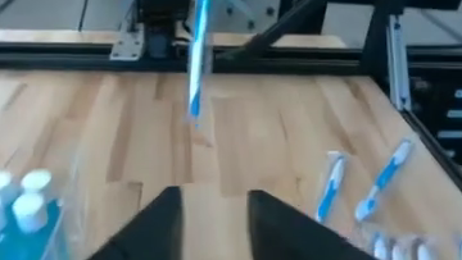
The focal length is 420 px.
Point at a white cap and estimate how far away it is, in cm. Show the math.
Pixel: (30, 205)
Edge pixels: (26, 193), (33, 231)
Apparent size = sqrt((33 - 26)^2 + (231 - 193)^2) = 39 px
Physical size ≈ 2.9 cm
Depth = focal length * physical size / apparent size = 420 * 2.9 / 39 = 31.2 cm
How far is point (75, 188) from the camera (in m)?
0.464
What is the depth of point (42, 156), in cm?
51.2
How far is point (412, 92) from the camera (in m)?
0.708
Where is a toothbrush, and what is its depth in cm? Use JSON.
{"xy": [367, 206], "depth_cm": 43.4}
